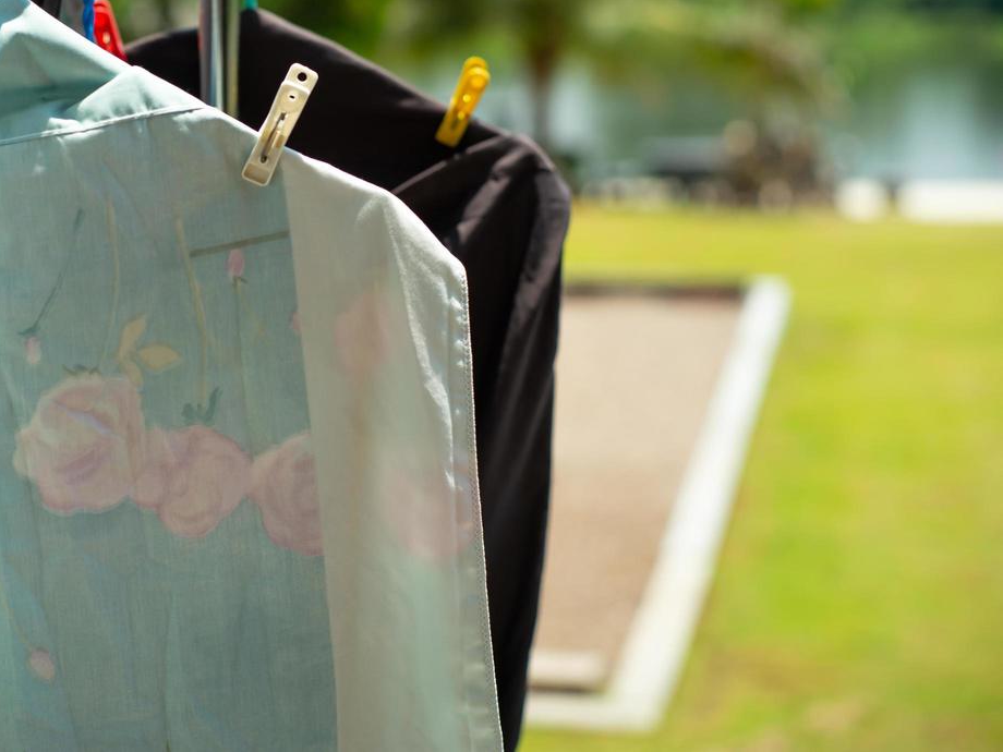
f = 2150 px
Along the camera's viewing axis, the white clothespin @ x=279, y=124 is 1053 mm out.
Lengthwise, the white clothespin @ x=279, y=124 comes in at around 62 mm.
